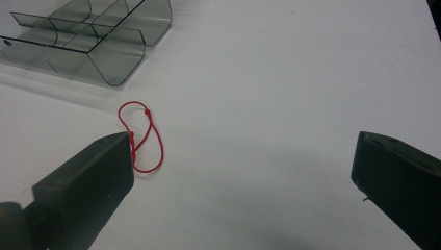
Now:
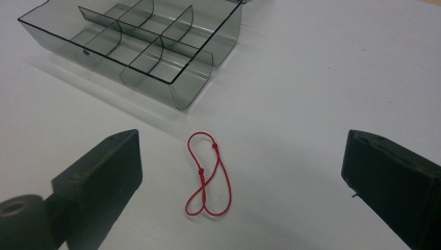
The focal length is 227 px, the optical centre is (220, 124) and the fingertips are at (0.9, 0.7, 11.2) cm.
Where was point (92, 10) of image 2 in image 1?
[24, 14]
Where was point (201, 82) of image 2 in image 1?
[134, 61]
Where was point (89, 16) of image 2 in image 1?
[25, 21]
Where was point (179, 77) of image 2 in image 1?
[98, 46]
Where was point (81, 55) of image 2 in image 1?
[8, 50]
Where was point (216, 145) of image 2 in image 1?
[149, 111]
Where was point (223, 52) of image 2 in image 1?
[157, 34]
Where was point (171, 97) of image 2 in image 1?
[96, 70]
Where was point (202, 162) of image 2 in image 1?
[133, 128]
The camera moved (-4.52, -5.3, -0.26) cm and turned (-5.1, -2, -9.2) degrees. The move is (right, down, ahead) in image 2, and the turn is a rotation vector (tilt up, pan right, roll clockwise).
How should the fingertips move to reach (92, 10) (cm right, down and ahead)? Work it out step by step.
Match in image 1: (24, 14)
Lens distortion: small
Corrected for the turn = (24, 14) rotated by (5.1, 2, 9.2) degrees = (49, -39)
Disparity in y = -39 - 10 = -49 px
Pixels from centre = -39 - 124 = -163 px
Depth = (focal length * move down - pixels from centre * move ahead) / disparity = (227 * (-5.3) - (-163) * (-0.26)) / (-49) = (-1203.1 - 42.38) / (-49) = -1245.48 / (-49) = 25.4 cm
Right of the camera ≈ -14.5 cm
Down from the camera ≈ -12.9 cm
From the fingertips = (right, down, depth) - fingertips = (-14.5, -12.9, 25.4) - (0.9, 0.7, 11.2) = (-15.4, -13.6, 14.2) cm
Between the fingers? no
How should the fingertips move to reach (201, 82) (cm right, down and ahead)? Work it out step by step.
Match in image 1: (134, 61)
Lens distortion: small
Corrected for the turn = (134, 61) rotated by (5.1, 2, 9.2) degrees = (153, 27)
Disparity in y = 27 - 82 = -55 px
Pixels from centre = 27 - 124 = -97 px
Depth = (focal length * move down - pixels from centre * move ahead) / disparity = (227 * (-5.3) - (-97) * (-0.26)) / (-55) = (-1203.1 - 25.22) / (-55) = -1228.32 / (-55) = 22.3 cm
Right of the camera = (x - centre x) * depth / focal length = (201 - 220) * 22.3 / 227 = -1.9 cm
Down from the camera = (y - centre y) * depth / focal length = (82 - 124) * 22.3 / 227 = -4.1 cm
From the fingertips = (right, down, depth) - fingertips = (-1.9, -4.1, 22.3) - (0.9, 0.7, 11.2) = (-2.8, -4.8, 11.1) cm
Between the fingers? no
